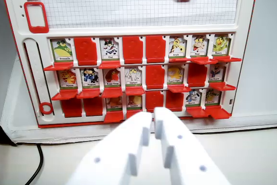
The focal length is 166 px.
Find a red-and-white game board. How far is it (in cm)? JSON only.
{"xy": [139, 59], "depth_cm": 23.7}
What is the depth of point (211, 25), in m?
0.229
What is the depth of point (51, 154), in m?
0.269
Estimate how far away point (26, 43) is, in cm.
21.9
